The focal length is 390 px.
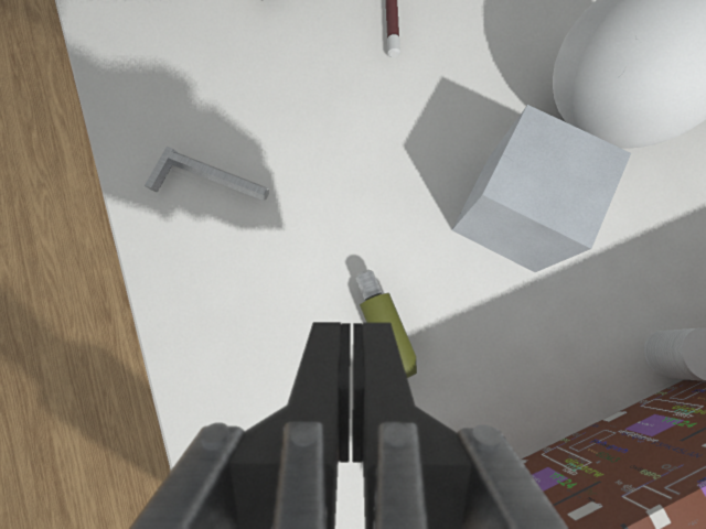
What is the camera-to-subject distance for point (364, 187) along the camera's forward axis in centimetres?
20.8

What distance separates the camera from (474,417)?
0.18 meters

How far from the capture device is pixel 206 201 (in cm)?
20.5

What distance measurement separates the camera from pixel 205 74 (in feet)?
0.73

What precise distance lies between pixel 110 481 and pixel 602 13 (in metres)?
1.08

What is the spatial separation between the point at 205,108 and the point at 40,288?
3.193ft

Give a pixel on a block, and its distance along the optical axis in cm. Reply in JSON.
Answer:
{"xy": [543, 192], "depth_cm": 15.9}

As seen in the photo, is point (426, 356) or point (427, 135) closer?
point (426, 356)

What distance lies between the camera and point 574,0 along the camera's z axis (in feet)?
0.78

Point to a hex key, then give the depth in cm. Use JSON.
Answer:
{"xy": [202, 171], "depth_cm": 20.2}

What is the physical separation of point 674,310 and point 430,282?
0.12m

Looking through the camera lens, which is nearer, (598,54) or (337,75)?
(598,54)

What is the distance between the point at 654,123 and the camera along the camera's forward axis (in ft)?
0.55

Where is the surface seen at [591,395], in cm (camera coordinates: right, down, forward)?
(11.4, 6.3, 18.7)

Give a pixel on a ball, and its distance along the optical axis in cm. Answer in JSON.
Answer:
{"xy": [634, 71], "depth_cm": 15.8}

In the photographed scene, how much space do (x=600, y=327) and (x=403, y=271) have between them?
0.10m

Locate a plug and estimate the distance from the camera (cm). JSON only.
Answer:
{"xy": [385, 312], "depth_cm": 17.9}

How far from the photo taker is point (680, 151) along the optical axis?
0.22 m

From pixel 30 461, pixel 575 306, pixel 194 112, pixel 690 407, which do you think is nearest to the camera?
pixel 690 407

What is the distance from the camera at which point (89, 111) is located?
0.22 metres

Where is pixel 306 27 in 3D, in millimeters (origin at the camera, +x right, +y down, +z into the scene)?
(-28, -140, 230)
